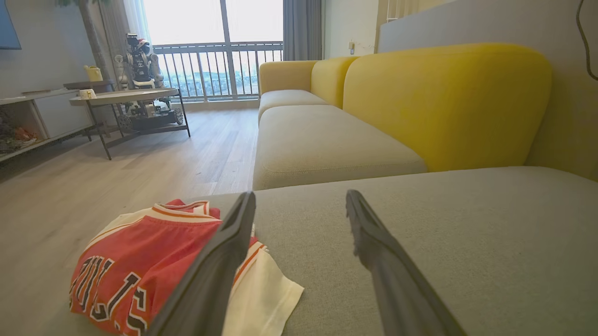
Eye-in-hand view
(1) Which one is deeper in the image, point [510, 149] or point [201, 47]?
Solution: Point [201, 47]
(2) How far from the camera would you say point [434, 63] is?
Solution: ~764 mm
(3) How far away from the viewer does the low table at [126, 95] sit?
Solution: ~1667 mm
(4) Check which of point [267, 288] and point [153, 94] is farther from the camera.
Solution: Point [153, 94]
